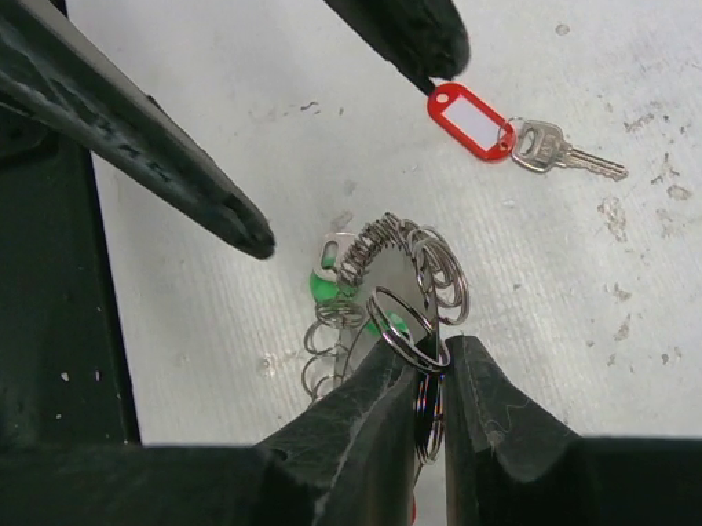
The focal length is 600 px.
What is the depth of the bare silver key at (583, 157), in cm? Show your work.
Real size ≈ 5.2 cm
Edges: (516, 141), (625, 168)
Size in pixels = √((625 - 516)² + (168 - 141)²) = 112 px
Depth = focal length · real size / size in pixels = 600 · 5.2 / 112 = 27.9 cm
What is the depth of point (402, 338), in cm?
13.2
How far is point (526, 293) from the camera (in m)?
0.263
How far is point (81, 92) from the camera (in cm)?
6.8
